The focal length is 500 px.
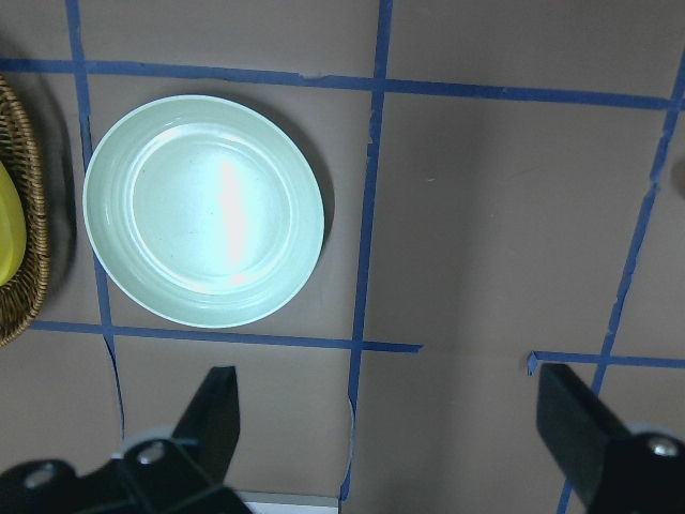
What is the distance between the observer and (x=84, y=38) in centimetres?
38.5

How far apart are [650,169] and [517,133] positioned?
0.118 m

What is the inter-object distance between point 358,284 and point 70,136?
27.1cm

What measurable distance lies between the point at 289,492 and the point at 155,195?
343mm

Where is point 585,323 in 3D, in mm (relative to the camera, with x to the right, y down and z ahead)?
(219, 64, 466)

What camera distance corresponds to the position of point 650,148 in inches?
16.12

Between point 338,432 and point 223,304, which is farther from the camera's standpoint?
point 338,432

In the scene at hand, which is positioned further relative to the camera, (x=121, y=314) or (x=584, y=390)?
(x=121, y=314)

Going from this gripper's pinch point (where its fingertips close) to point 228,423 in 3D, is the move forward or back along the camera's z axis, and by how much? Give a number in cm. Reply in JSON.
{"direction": "back", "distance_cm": 2.6}

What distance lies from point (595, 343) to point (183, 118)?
1.368 ft

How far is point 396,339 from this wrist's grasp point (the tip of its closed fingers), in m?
0.319

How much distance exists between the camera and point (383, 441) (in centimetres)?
51.5

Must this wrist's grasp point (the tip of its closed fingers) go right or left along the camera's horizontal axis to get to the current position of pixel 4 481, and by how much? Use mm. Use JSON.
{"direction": "left", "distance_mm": 76}

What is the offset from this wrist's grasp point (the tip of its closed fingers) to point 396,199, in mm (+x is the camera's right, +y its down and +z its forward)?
(27, -86, 267)

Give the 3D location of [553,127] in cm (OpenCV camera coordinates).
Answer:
(16.4, -10.3, 40.4)

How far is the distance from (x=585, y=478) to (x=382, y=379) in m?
0.381

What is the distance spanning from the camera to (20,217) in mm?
408

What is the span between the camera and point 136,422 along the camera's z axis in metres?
0.510

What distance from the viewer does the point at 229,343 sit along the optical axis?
47.6 centimetres

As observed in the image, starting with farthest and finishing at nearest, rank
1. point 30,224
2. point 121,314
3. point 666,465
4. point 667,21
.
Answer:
point 121,314, point 30,224, point 667,21, point 666,465

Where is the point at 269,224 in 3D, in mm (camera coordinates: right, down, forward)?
(-69, -27, 426)

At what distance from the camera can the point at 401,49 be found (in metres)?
0.385

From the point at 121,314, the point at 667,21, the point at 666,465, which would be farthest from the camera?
the point at 121,314

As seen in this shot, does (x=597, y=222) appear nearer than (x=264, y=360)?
Yes

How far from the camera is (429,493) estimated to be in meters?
0.538

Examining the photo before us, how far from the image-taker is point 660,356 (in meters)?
0.478

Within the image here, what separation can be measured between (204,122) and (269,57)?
0.234 feet
